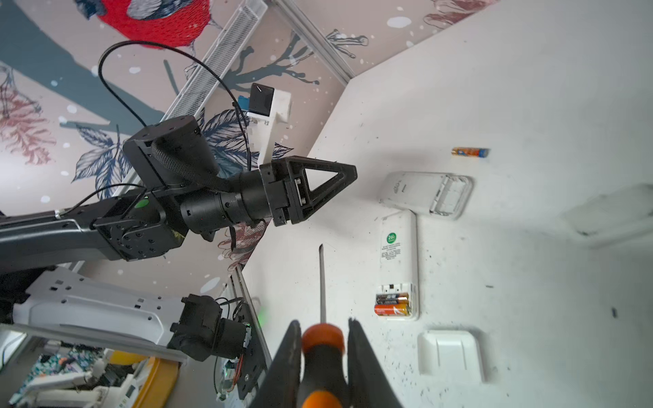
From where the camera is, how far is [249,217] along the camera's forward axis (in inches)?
10.62

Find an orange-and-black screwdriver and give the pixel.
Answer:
(322,353)

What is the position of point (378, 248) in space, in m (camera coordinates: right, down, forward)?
(0.078, 0.066, 0.338)

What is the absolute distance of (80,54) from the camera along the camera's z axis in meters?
0.54

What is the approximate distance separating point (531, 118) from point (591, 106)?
4.5 cm

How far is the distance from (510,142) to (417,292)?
19.3cm

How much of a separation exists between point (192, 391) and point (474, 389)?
2.178 ft

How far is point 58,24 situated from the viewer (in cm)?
51.6

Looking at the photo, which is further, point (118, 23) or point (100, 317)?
point (118, 23)

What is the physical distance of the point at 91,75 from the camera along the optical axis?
0.55m

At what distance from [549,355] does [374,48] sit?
744mm

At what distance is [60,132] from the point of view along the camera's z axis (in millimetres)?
541

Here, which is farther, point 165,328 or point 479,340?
point 165,328

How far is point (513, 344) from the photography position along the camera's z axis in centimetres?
18.3

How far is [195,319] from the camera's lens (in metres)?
0.41

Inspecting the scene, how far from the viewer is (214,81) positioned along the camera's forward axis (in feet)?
2.07

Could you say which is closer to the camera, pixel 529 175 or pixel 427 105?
pixel 529 175

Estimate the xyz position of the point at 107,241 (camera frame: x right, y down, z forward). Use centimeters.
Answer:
(-24.5, 4.3, 25.7)
